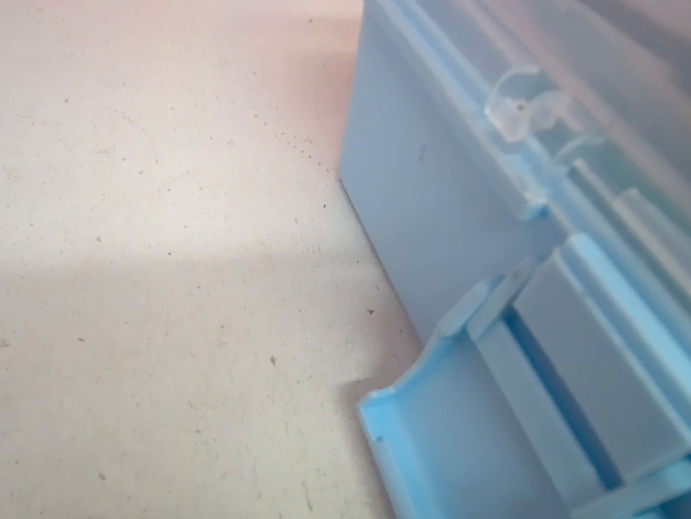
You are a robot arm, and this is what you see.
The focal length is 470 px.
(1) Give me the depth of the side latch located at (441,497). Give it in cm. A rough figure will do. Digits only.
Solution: 10
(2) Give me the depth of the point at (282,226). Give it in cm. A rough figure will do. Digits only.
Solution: 17
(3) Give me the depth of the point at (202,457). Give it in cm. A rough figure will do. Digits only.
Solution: 11
